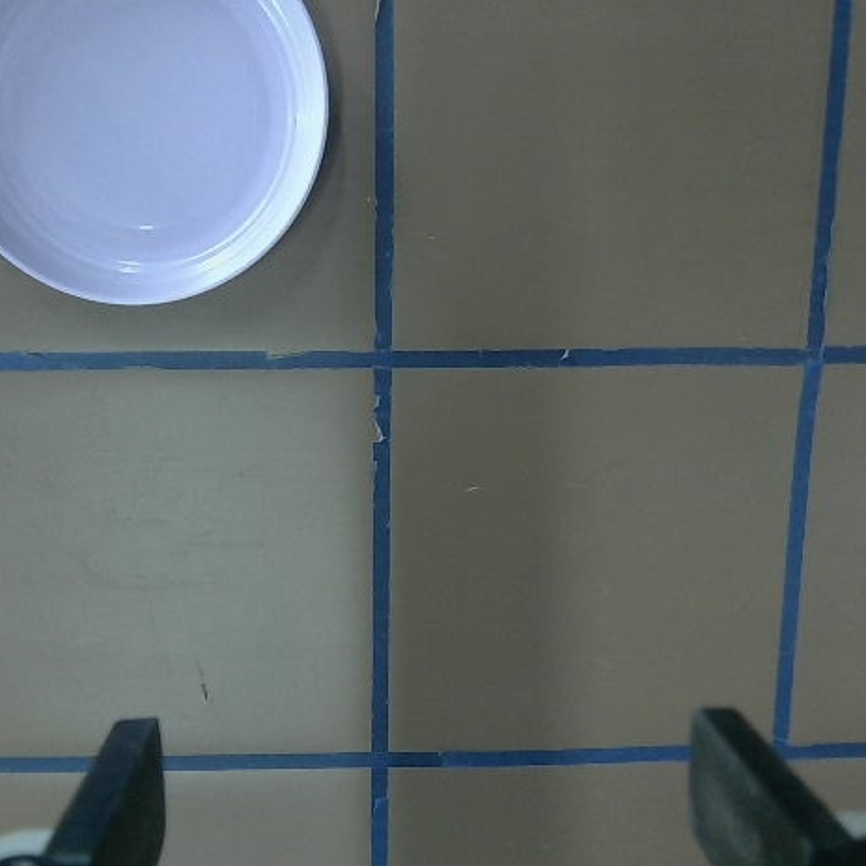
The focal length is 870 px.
TCP correction for the plate at (x=131, y=120)	Left 5.2 inches, up 7.2 inches
the plate at (x=131, y=120) forward separation from the jaw tips along the tool axis	12.6 inches
